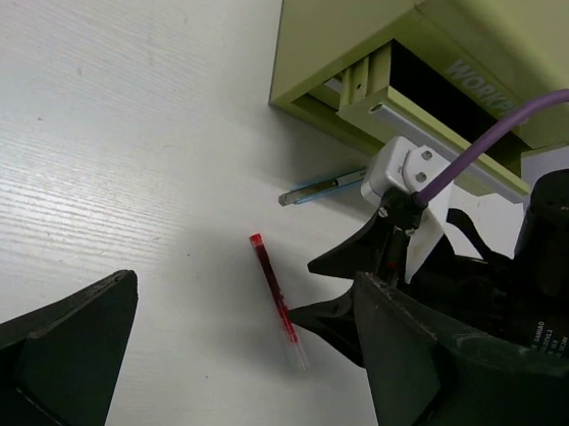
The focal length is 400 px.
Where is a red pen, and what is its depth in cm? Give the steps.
Location: (300, 358)
Opposite edges: (253, 236), (303, 369)
Size in pixels = sqrt((303 - 253)^2 + (369 - 236)^2) = 142 px
Physical size: about 14.3 cm
Distance from the camera = focal length * physical size / size in pixels = 400 * 14.3 / 142 = 40.3 cm
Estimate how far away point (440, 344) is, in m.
0.079
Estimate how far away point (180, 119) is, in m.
0.360
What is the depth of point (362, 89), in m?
0.325
